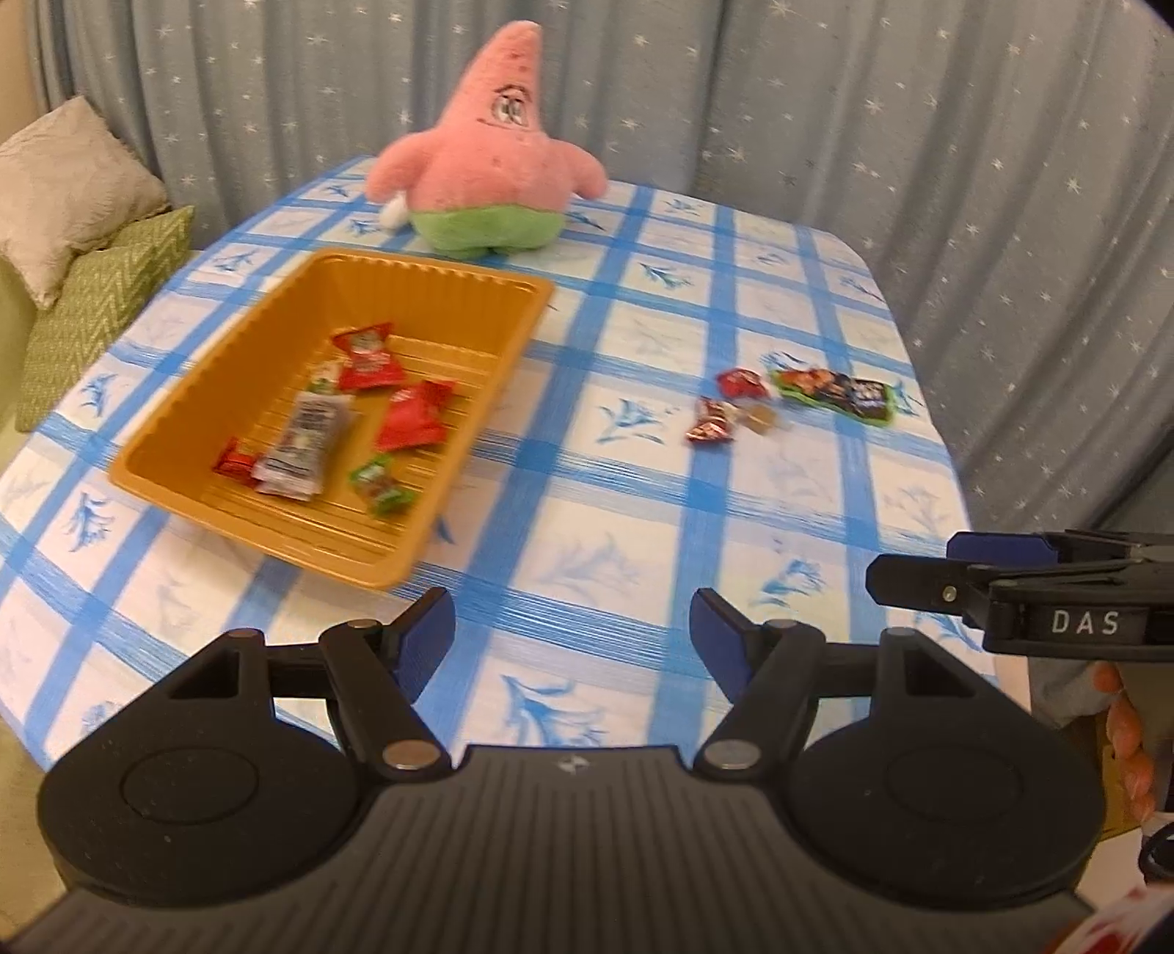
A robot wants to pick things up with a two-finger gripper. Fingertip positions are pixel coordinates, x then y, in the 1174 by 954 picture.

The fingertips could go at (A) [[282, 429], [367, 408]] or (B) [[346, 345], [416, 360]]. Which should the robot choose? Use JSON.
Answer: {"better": "A", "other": "slips"}

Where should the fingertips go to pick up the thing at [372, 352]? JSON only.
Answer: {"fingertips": [[291, 403], [365, 435]]}

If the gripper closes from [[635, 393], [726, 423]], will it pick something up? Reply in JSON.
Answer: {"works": false, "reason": "finger_hits_object"}

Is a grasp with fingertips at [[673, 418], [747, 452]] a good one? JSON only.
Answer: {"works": true}

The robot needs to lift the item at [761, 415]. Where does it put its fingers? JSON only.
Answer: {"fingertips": [[706, 387], [724, 462]]}

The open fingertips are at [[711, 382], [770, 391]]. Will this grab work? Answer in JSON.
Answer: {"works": false, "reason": "slips"}

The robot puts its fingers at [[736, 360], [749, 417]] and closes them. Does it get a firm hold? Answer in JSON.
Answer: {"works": true}

